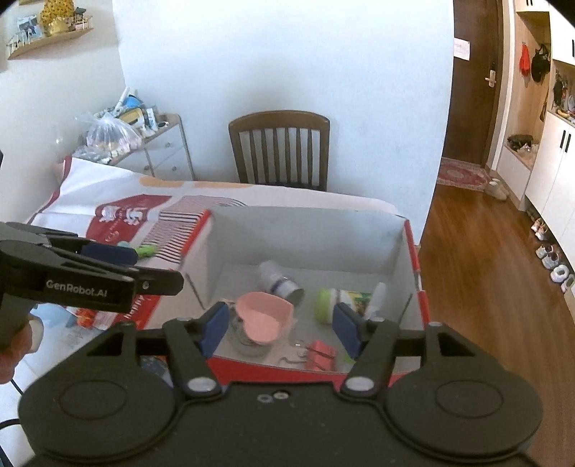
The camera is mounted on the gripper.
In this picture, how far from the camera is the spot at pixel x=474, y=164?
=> Looks like 2.277m.
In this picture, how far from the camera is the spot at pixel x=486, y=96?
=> Looks like 1.770m.
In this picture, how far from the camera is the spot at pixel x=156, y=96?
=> Looks like 1.171m.
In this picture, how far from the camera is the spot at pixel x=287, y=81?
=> Looks like 1.005m.
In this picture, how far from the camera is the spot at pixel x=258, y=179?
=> Looks like 1.318m.
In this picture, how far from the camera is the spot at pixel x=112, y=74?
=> Looks like 1.020m.
